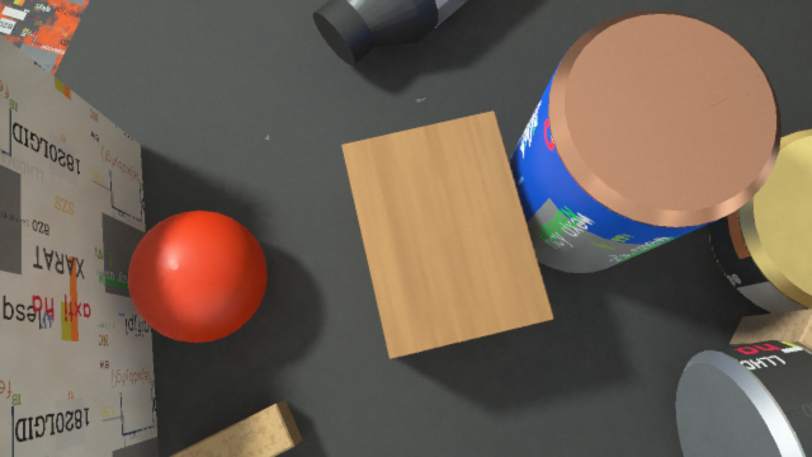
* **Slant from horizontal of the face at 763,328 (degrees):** 90
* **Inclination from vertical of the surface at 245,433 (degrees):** 90
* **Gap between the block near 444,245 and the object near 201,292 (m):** 0.045
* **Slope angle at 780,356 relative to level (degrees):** 64
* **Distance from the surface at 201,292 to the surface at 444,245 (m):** 0.096
